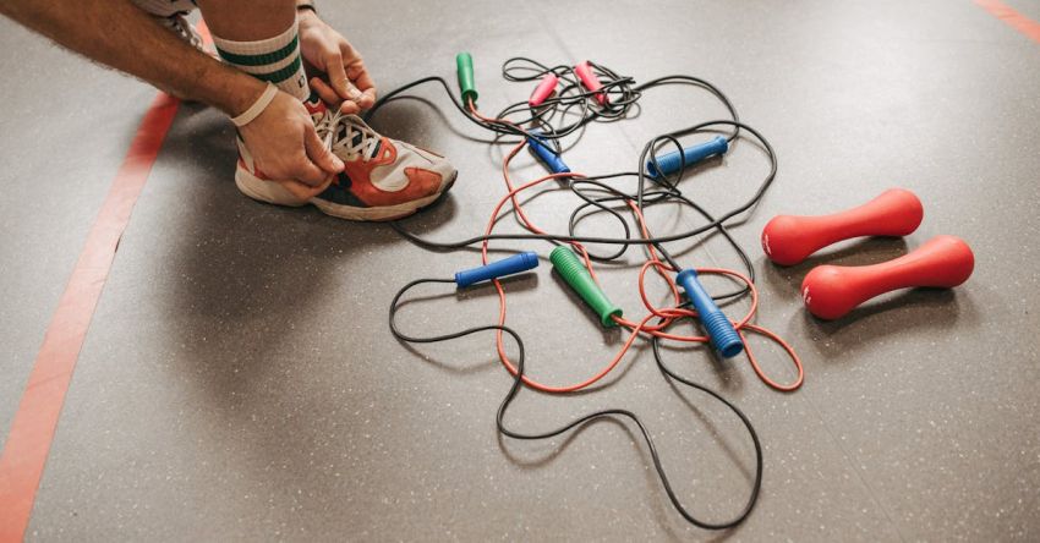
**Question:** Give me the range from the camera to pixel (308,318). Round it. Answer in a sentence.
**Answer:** Pixel (308,318) sits about 82 cm away.

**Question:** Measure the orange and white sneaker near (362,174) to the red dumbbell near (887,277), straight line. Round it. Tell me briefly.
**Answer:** roughly 64 cm

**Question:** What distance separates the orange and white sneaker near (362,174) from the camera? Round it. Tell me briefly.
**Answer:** Close to 89 cm.

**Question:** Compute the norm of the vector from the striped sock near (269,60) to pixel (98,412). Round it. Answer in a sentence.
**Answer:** My estimate is 44 cm.

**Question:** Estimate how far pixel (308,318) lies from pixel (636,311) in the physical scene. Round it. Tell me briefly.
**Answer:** About 39 cm apart.

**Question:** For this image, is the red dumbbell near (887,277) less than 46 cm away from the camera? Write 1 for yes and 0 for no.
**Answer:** 0

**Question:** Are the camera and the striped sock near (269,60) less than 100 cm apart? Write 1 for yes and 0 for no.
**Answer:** 1

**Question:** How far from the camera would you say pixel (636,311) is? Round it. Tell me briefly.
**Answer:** About 81 cm.

